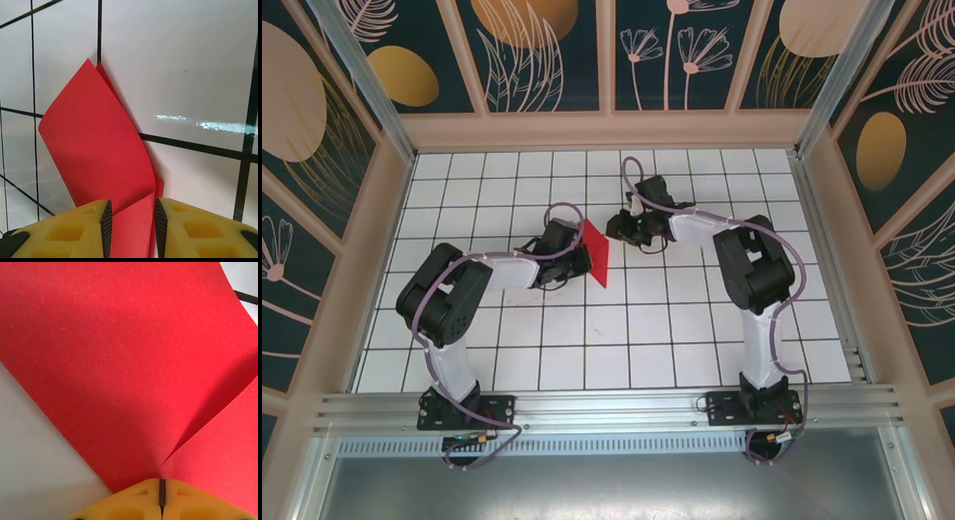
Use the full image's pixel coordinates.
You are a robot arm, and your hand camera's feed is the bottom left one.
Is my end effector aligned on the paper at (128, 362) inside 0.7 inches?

No

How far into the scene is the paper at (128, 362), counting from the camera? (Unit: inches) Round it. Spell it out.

Four inches

